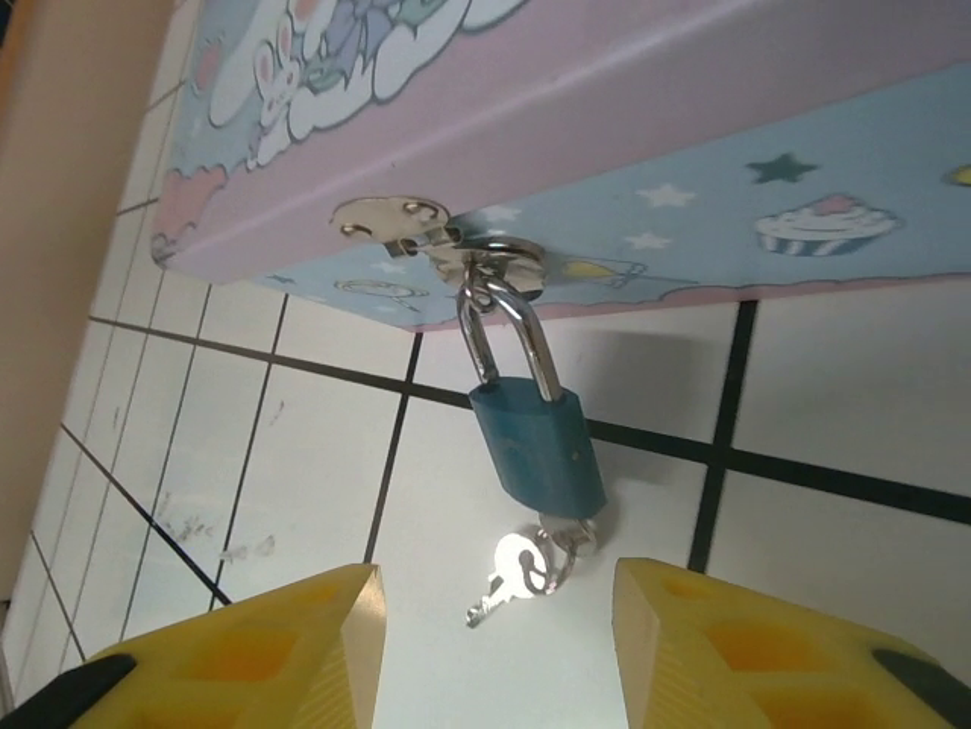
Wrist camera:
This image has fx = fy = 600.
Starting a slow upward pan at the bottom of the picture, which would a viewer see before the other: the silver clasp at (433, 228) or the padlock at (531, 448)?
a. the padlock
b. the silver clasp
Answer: a
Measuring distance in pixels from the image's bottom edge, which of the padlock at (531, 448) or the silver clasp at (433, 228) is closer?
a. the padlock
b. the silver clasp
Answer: a
